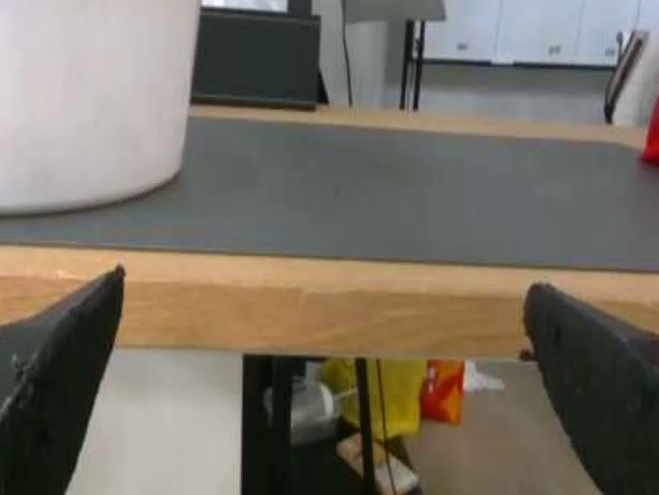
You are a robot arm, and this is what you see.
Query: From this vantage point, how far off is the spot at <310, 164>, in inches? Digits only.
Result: 15.8
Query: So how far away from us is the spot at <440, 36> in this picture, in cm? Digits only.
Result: 287.5
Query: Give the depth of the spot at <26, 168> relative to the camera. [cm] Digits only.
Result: 23.3
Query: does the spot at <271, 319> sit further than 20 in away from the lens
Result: nope
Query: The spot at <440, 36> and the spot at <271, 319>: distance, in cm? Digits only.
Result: 285.5
